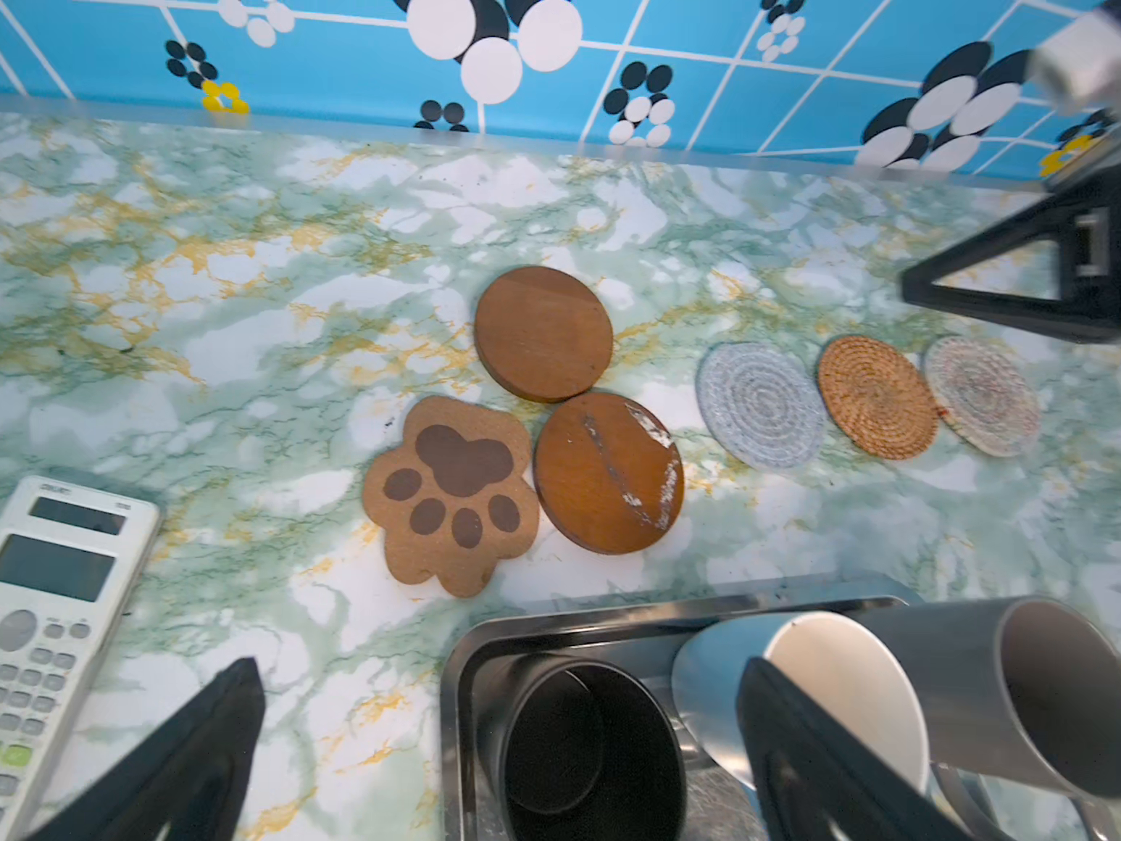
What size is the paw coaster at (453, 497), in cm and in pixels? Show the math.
Physical size ≈ 11.9 cm
Edge pixels: (365, 475), (538, 519)
Size in pixels = √((538 − 365)² + (519 − 475)²) = 179 px
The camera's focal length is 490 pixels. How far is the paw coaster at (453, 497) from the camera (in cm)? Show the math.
Depth = focal length × physical size / size in pixels = 490 × 11.9 / 179 = 32.6 cm
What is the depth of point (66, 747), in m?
0.252
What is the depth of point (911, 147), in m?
0.552
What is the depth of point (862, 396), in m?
0.411
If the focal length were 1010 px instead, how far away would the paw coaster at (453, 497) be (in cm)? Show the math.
Depth = focal length × physical size / size in pixels = 1010 × 11.9 / 179 = 67.1 cm
